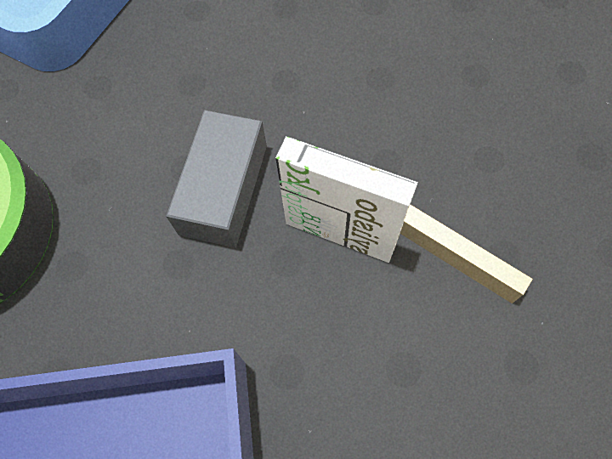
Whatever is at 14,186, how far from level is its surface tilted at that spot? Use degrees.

43

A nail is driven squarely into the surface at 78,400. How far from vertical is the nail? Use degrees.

0

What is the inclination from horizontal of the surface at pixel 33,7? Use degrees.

0

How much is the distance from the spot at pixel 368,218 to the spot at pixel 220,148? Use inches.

3.1

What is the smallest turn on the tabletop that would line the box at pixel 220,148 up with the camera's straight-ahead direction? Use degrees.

17

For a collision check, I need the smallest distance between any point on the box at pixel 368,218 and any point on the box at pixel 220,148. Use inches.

0.8

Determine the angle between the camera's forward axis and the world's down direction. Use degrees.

22

